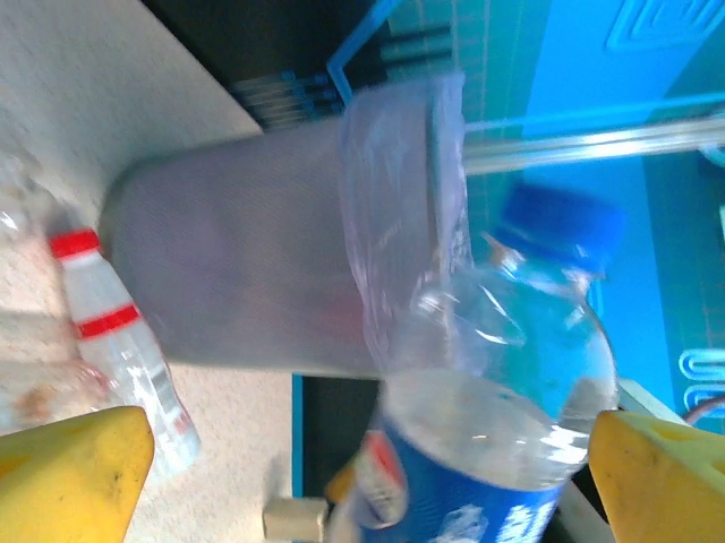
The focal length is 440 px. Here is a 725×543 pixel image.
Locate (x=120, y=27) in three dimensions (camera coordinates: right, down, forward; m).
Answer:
(-0.221, -0.223, 0.400)

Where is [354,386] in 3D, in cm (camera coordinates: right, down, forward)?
(-1.5, 20.6, 78.7)

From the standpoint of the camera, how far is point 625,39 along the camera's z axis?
1.703 ft

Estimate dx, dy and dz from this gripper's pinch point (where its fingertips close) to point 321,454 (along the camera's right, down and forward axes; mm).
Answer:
(-74, 291, 687)

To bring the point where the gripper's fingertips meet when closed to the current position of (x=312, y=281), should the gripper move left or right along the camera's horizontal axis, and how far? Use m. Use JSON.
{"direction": "left", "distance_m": 0.035}

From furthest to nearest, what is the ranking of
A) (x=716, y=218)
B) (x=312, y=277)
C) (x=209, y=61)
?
(x=716, y=218), (x=209, y=61), (x=312, y=277)

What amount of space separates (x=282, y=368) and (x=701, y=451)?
31.9 cm

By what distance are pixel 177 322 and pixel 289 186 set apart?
14.6 centimetres

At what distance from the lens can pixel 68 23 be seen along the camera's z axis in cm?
34.4

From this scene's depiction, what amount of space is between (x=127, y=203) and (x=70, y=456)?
0.332 meters

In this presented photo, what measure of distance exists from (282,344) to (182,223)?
0.391 ft

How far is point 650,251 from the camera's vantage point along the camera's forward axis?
682 millimetres

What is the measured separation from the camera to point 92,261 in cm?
31.8

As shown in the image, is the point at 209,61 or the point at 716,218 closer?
the point at 209,61

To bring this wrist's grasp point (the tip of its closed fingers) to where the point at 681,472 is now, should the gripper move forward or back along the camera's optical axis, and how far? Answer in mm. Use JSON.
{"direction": "back", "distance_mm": 26}

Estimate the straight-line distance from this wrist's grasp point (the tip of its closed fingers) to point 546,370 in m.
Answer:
0.058

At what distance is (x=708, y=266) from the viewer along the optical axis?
0.655 m

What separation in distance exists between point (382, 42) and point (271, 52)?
0.436 ft

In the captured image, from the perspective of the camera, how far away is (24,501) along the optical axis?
2.41 inches

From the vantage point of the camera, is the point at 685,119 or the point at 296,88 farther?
the point at 685,119

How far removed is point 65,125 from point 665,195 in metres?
0.797

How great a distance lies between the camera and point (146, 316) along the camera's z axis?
355 millimetres

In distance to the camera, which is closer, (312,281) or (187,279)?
(312,281)

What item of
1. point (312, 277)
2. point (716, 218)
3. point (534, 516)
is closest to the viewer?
point (534, 516)

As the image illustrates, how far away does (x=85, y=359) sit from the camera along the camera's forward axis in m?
0.310

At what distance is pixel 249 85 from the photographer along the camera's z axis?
0.588 meters

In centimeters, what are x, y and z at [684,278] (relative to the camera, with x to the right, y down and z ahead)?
(48.8, 1.2, 66.0)
